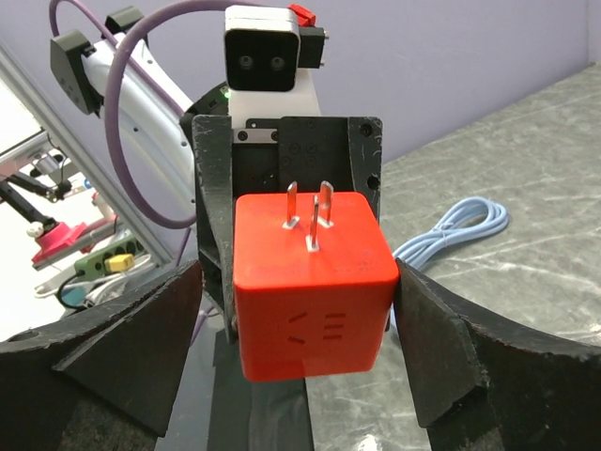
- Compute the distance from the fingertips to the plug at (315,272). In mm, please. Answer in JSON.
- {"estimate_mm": 21}
